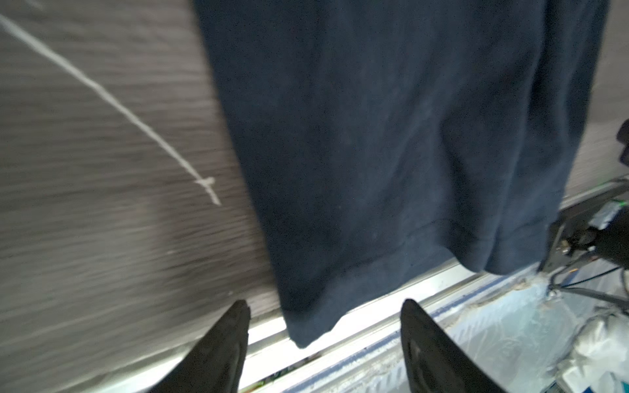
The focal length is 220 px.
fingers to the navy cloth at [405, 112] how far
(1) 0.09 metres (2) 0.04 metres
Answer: 1
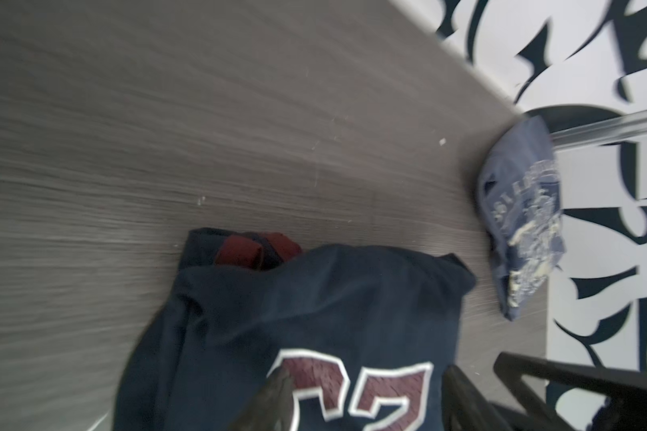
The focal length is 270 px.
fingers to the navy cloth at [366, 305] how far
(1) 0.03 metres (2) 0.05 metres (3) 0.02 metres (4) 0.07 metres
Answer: 4
